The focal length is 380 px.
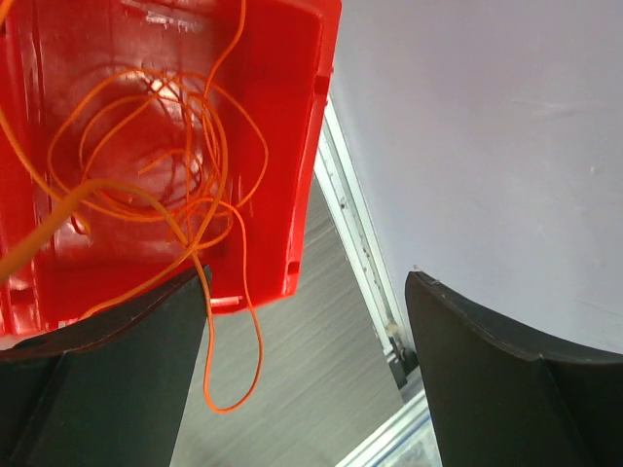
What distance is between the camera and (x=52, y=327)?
16.5 centimetres

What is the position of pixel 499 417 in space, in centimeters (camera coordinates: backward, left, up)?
(-7.4, -3.6, -3.6)

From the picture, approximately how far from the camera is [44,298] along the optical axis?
0.489ft

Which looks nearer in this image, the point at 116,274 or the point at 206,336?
the point at 116,274

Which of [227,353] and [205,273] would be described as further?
[227,353]

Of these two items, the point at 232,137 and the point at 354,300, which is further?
the point at 354,300

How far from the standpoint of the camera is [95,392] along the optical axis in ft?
0.232

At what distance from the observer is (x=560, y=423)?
0.060 meters

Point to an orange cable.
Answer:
(165, 146)

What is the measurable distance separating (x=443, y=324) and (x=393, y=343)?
33.3 centimetres

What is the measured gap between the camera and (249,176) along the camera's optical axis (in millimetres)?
214

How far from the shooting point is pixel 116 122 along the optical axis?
0.644ft

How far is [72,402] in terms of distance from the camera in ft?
0.210

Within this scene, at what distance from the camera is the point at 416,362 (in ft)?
1.514

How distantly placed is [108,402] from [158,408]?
1.07 inches

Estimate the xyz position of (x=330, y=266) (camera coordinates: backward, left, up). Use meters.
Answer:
(-0.317, -0.014, -0.027)

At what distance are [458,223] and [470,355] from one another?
7.58 inches

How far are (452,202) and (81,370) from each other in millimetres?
238
